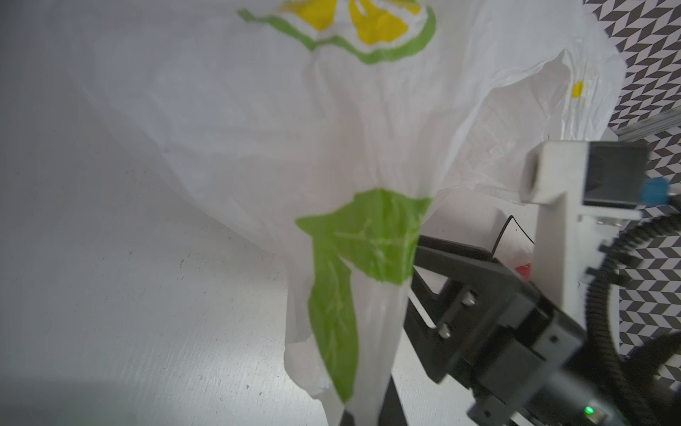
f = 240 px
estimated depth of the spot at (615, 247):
13 cm
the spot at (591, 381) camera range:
12 cm
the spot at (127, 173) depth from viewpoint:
21 cm
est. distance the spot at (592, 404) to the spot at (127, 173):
36 cm
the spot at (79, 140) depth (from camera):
20 cm
